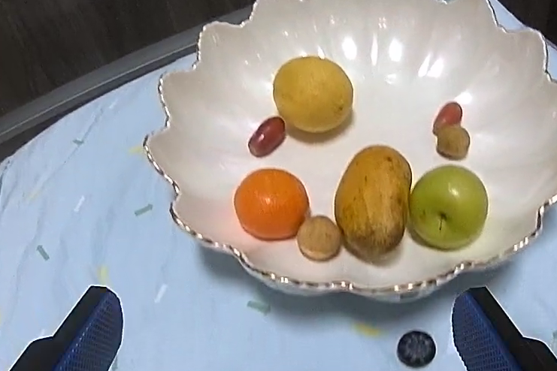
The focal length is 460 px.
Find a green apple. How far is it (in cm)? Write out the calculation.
Location: (449, 200)
Endpoints: (448, 164), (448, 248)
Span in pixels = 248 - 164 = 84 px
Actual span ~ 4.9 cm
Distance = focal length * actual span / span in pixels = 460 * 4.9 / 84 = 26.8 cm
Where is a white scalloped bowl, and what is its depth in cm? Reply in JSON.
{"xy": [411, 50], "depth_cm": 36.9}
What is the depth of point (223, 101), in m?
0.350
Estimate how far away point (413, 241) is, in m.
0.276
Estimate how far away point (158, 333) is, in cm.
26.7
